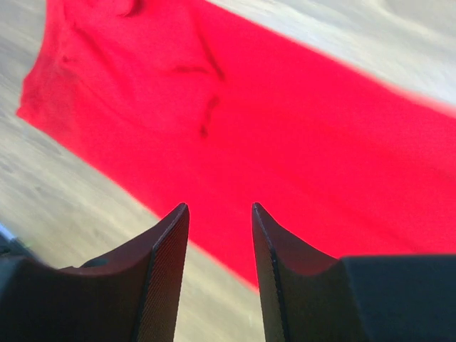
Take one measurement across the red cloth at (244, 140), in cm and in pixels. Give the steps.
Actual span ≈ 22.2 cm
Endpoints: (197, 244), (290, 40)
Apparent span = √((290 − 197)² + (244 − 40)²) = 224 px
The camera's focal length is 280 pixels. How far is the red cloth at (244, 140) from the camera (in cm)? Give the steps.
Distance = focal length × actual span / apparent span = 280 × 22.2 / 224 = 27.8 cm
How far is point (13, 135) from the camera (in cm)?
41.2
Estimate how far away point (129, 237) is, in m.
0.351
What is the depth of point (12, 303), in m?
0.035
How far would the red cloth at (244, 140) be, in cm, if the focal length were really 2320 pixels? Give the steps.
Distance = focal length × actual span / apparent span = 2320 × 22.2 / 224 = 229.9 cm
